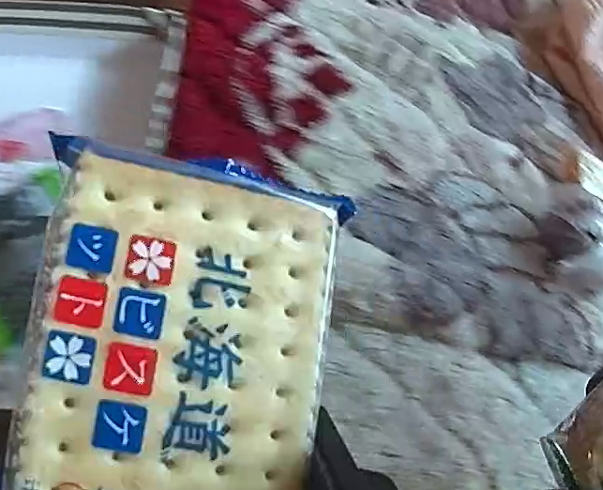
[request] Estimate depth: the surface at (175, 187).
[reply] About 0.110 metres.
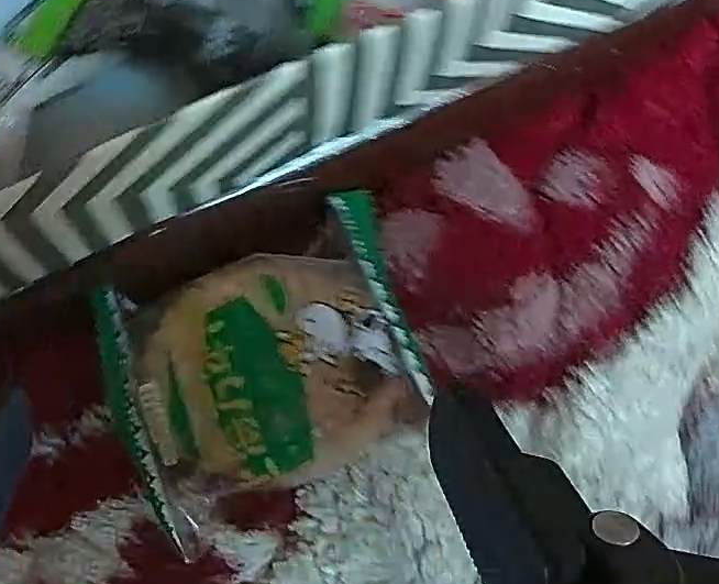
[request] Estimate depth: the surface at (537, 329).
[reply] About 0.155 metres.
